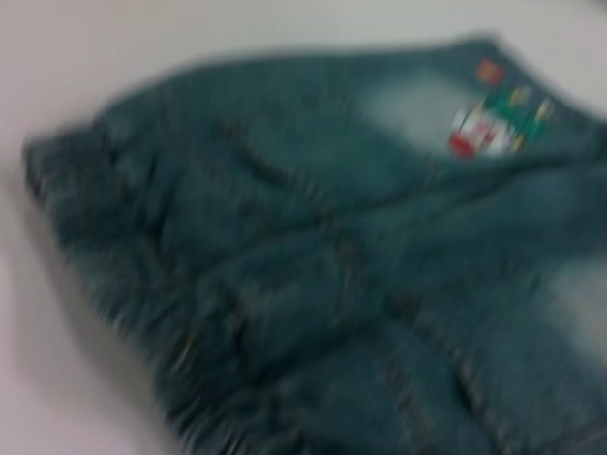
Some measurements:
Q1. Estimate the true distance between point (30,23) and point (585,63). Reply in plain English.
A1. roughly 534 mm

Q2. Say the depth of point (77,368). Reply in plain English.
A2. The camera is 267 mm from point (77,368).

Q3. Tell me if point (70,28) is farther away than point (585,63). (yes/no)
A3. No

